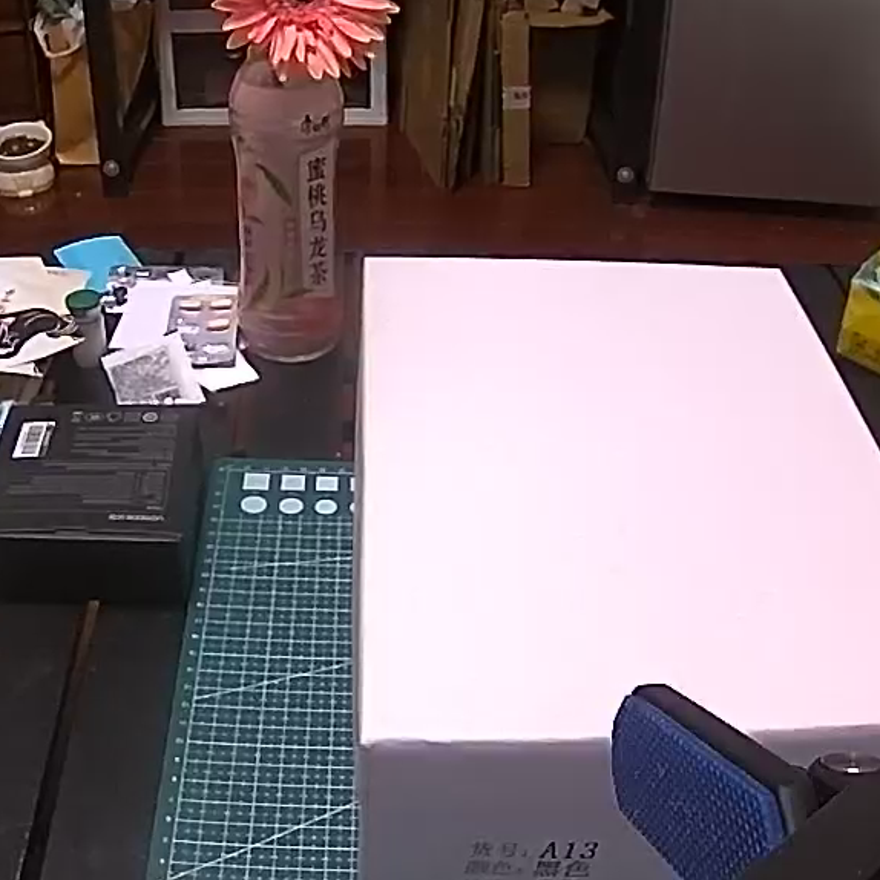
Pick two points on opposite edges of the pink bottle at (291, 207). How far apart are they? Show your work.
Real span ≈ 5.4 cm
Edge pixels: (239, 207), (334, 207)
Span in pixels = 334 - 239 = 95 px
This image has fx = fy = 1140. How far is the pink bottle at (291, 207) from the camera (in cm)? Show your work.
Distance from the camera = focal length × real span / span in pixels = 1140 × 5.4 / 95 = 64.8 cm
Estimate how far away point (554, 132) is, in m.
2.084
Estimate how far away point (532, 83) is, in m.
2.023
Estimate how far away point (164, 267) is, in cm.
77.8
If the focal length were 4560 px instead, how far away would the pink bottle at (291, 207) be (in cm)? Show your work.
Distance from the camera = focal length × real span / span in pixels = 4560 × 5.4 / 95 = 259.2 cm
